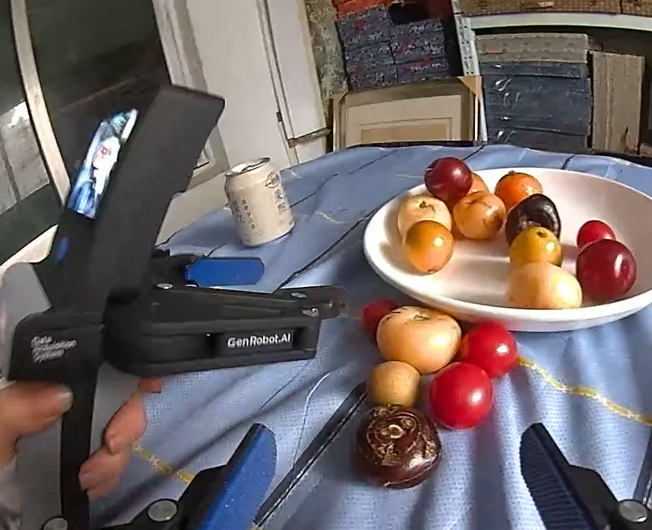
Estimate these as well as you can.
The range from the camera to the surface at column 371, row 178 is 59 centimetres.
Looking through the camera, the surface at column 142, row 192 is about 13 centimetres away.
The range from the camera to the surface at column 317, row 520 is 15 centimetres.
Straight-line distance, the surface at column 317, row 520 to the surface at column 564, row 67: 140 centimetres.
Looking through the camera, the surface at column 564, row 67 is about 103 centimetres away.
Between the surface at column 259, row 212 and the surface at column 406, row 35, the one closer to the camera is the surface at column 259, row 212.
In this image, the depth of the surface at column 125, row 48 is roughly 121 centimetres.
